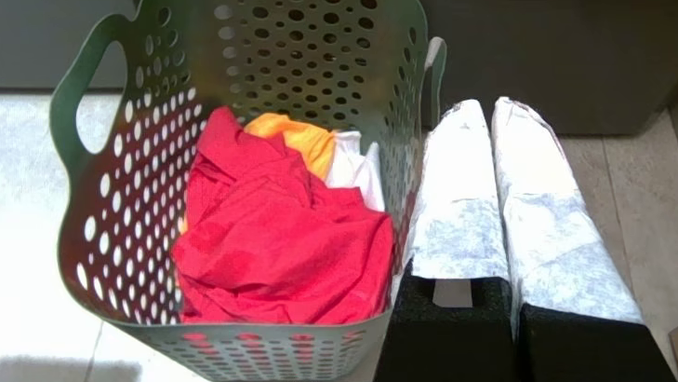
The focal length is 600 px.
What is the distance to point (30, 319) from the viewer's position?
0.772 meters

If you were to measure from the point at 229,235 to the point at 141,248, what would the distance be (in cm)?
8.9

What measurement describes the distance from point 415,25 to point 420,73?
0.060 metres

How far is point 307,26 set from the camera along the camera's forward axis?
0.705 m

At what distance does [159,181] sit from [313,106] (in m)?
0.237

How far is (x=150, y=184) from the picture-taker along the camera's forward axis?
2.101ft

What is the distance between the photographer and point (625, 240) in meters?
0.842

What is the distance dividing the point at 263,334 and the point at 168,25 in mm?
345

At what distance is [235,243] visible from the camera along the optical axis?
667 mm

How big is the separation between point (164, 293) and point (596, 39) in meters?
0.588

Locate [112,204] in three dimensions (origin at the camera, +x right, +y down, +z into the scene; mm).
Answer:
(-193, 10, 558)

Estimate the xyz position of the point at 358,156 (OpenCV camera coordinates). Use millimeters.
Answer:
(28, -49, 836)

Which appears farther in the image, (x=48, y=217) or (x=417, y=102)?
(x=48, y=217)

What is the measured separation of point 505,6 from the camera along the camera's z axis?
672 millimetres

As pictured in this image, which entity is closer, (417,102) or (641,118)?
(417,102)

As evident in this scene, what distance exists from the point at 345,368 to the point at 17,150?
547mm

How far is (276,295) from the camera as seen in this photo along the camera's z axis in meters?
0.654

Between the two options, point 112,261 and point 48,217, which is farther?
point 48,217

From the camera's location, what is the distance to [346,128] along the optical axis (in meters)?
0.843

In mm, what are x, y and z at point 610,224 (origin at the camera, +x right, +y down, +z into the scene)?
(406, 52, 851)

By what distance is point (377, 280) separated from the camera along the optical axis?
0.659m
